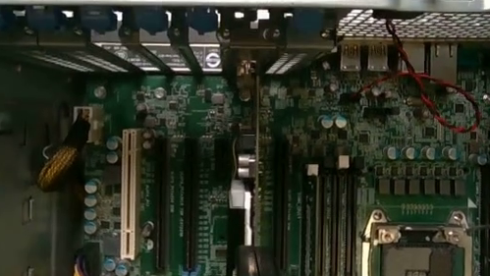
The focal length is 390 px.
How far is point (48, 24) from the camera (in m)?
0.150
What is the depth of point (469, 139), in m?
0.266
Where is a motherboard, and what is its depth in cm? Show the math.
Pixel: (363, 192)
Edges: (87, 163), (485, 189)
Span in pixels = √((485 - 87)² + (189 - 163)²) = 399 px
Real span ≈ 27.7 cm
Distance = focal length · real span / span in pixels = 390 · 27.7 / 399 = 27.1 cm
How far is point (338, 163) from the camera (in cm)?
25.0
